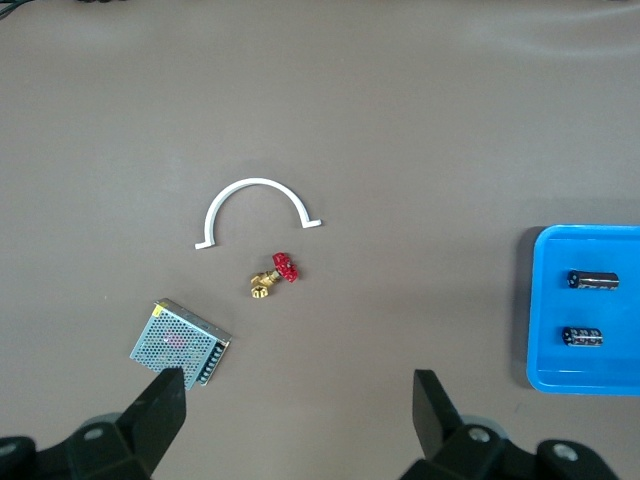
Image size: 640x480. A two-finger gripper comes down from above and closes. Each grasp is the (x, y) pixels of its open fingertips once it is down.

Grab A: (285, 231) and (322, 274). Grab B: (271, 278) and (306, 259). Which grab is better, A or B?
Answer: B

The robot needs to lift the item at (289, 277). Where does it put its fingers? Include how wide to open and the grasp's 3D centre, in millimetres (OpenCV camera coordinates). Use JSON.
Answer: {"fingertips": [[275, 272], [297, 258]], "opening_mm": 41, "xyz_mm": [-58, 34, 614]}

